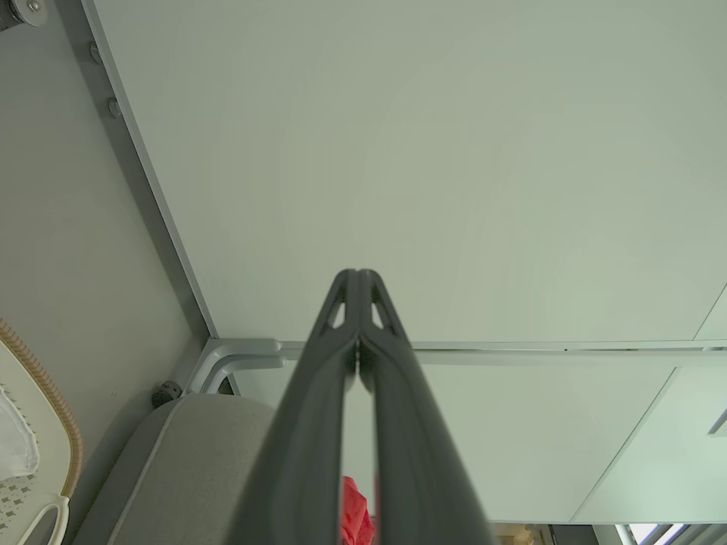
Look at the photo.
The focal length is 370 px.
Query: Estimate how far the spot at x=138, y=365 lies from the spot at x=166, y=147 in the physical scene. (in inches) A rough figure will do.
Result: It's about 17 inches.
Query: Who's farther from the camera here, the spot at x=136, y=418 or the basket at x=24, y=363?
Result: It's the spot at x=136, y=418.
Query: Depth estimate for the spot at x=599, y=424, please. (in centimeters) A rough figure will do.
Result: Maybe 105 centimeters.
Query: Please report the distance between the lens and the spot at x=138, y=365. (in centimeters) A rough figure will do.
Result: Its depth is about 73 centimeters.
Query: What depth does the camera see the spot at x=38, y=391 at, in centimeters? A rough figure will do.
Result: Looks like 37 centimeters.
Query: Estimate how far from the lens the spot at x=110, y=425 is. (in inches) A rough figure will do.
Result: 26 inches.
